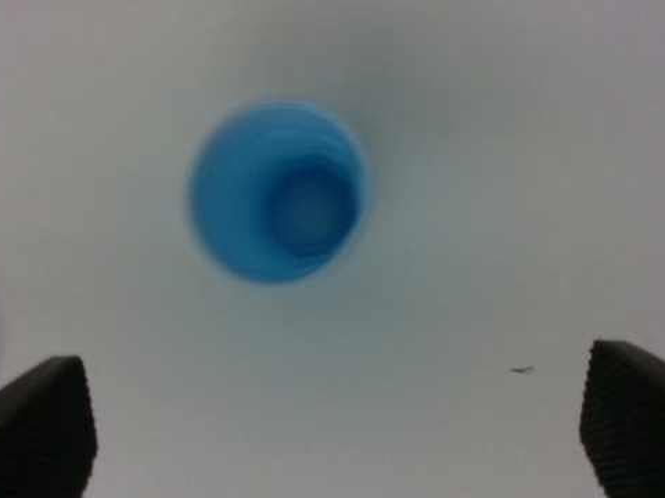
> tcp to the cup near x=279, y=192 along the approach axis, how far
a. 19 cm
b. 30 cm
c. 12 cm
a
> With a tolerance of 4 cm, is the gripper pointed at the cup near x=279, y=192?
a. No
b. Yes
b
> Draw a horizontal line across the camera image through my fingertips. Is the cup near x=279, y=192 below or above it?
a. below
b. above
b
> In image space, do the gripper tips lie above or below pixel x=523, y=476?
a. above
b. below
a
